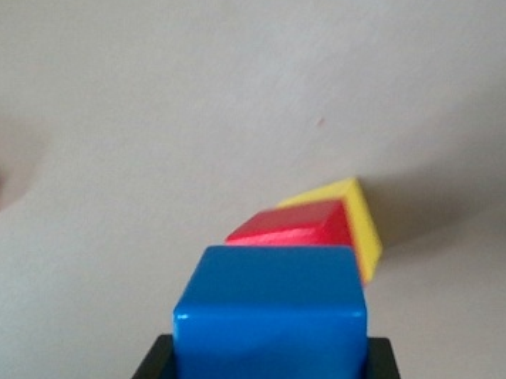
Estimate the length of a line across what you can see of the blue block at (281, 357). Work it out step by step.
Physical size ≈ 5.0 cm
Edge pixels: (176, 357), (365, 357)
Size in the image = 365 - 176 = 189 px
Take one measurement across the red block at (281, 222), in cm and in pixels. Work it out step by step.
Physical size ≈ 4.9 cm
Edge pixels: (246, 222), (347, 223)
Size in the image = sqrt((347 - 246)^2 + (223 - 222)^2) = 101 px
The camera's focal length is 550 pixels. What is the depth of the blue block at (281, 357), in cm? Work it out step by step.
Depth = focal length * physical size / size in the image = 550 * 5.0 / 189 = 14.6 cm
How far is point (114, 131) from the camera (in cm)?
36.1
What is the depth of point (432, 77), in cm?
30.7
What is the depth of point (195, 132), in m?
0.347
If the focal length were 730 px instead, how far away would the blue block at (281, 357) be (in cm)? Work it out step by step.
Depth = focal length * physical size / size in the image = 730 * 5.0 / 189 = 19.3 cm
